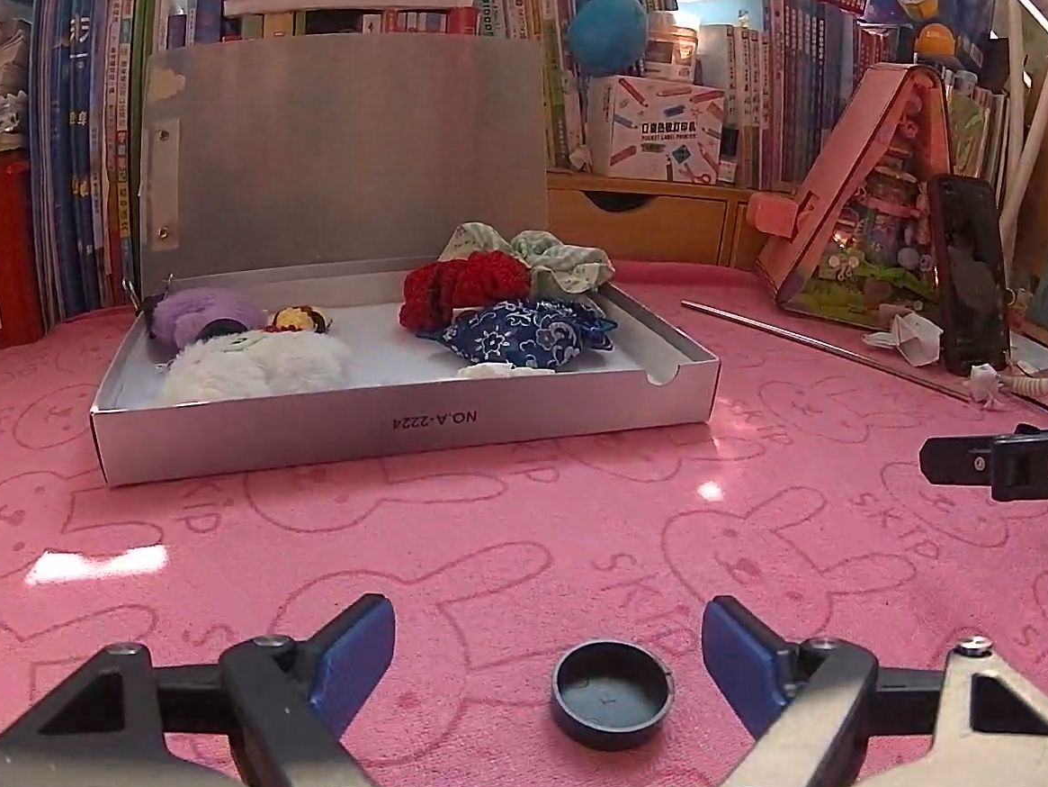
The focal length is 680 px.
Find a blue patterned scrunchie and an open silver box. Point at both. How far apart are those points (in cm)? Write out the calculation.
Blue patterned scrunchie: pixel (526, 335), depth ≈ 35.7 cm
Open silver box: pixel (406, 429), depth ≈ 28.1 cm
Offset across the image ≈ 7.1 cm
Depth offset = 35.7 - 28.1 = 7.6 cm
Straight-line distance = sqrt(offset across the image^2 + depth offset^2) = sqrt(7.1^2 + 7.6^2) = 10.4 cm
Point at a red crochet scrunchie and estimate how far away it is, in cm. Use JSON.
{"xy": [460, 292], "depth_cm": 38.9}
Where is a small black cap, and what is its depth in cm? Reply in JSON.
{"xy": [611, 694], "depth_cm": 18.4}
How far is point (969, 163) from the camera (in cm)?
65.3
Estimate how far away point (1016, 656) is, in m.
0.201
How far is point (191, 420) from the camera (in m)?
0.242
